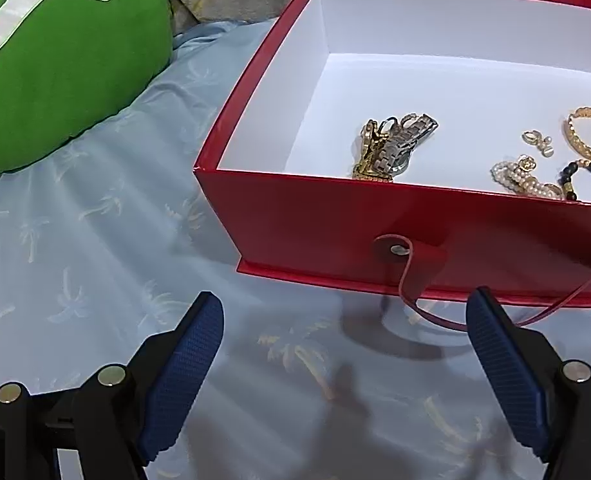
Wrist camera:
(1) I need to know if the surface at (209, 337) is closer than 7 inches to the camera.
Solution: yes
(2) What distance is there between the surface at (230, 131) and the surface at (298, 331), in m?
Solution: ~0.116 meters
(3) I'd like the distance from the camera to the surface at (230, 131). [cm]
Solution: ~20.9 centimeters
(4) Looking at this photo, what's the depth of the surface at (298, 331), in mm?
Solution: ~219 millimeters
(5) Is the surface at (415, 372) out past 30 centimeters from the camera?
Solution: no
